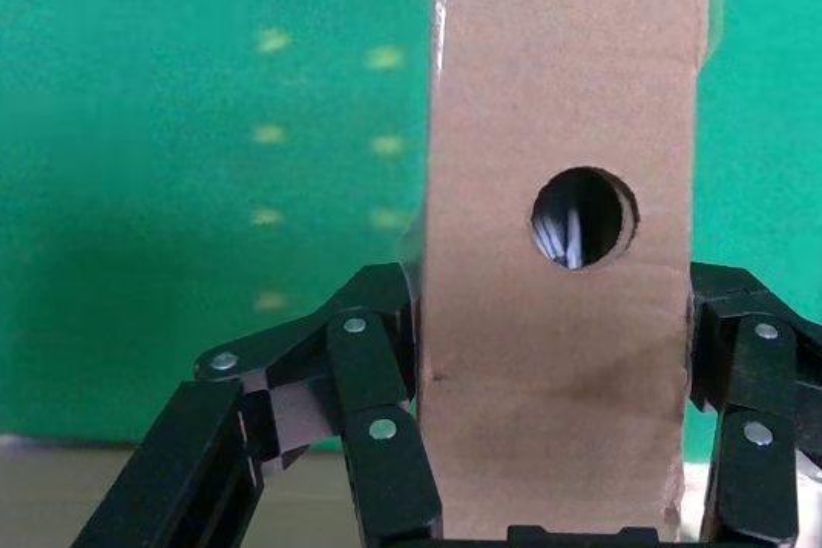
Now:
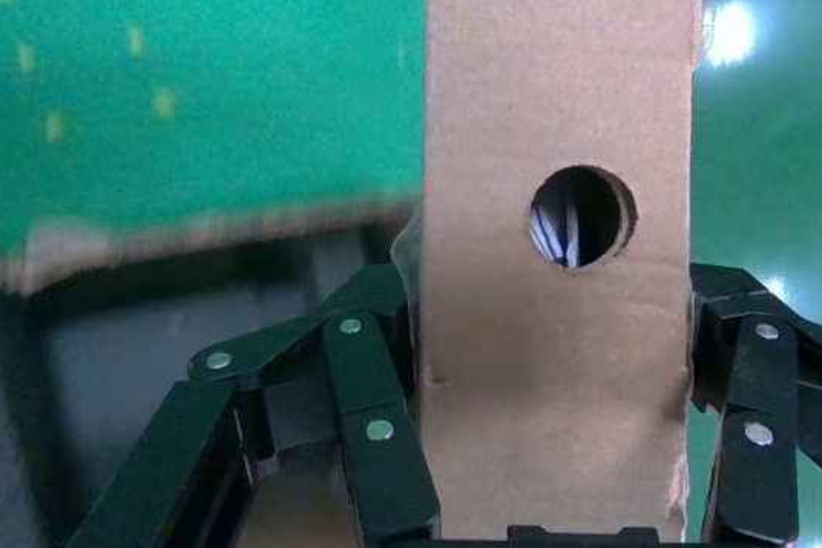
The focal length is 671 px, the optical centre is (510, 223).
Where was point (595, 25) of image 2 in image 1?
moved
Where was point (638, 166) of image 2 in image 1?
moved
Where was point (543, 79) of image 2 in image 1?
moved
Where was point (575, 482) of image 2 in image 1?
moved
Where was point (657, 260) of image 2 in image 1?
moved
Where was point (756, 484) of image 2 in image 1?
on the gripper
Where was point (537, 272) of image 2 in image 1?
moved
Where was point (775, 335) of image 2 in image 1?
on the gripper
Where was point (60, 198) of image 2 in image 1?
hidden
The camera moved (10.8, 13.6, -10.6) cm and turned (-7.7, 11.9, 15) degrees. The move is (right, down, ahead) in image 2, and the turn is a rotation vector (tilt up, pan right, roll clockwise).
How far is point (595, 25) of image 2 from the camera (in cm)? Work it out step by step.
Match in image 1: it moved, so can't triangulate
Estimated depth ≈ 12.4 cm
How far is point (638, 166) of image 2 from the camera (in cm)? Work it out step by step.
Match in image 1: it moved, so can't triangulate
Estimated depth ≈ 12.4 cm
